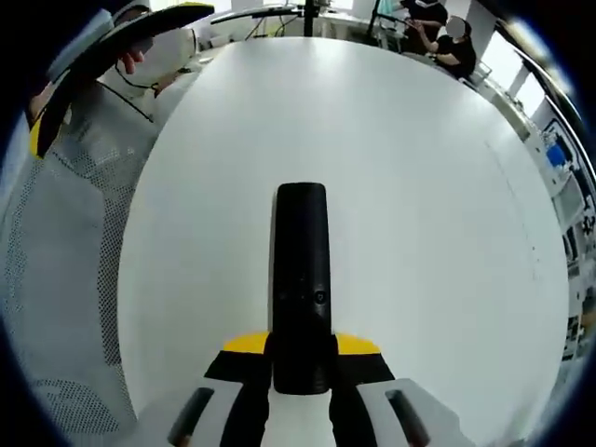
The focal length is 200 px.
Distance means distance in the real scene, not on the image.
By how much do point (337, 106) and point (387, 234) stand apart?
0.17 meters

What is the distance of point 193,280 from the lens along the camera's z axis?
0.441ft

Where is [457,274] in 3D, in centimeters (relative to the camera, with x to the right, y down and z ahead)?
(15.2, 3.4, 14.1)

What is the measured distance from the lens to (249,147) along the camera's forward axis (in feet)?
0.58

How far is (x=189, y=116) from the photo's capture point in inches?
7.82

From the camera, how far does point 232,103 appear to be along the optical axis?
8.05 inches

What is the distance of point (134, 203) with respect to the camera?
0.15 metres

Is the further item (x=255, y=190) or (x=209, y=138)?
(x=209, y=138)

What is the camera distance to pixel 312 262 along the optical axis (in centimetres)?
12.4

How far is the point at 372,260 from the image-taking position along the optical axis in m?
0.14

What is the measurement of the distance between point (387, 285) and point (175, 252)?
0.17m

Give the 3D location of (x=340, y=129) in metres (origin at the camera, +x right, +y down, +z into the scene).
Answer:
(0.045, -0.120, 0.189)

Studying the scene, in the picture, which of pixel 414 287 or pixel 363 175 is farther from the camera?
pixel 363 175

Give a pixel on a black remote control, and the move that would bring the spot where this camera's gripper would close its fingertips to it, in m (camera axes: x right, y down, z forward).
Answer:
[300, 280], offset (-0.011, -0.029, -0.008)

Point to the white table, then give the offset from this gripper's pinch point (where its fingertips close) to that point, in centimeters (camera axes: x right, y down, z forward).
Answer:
(419, 185), offset (11.2, -11.0, 4.2)

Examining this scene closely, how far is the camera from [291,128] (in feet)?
0.61

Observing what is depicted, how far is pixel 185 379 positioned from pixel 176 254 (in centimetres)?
10.5

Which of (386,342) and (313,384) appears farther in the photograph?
(386,342)

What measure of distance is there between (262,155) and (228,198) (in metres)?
0.06
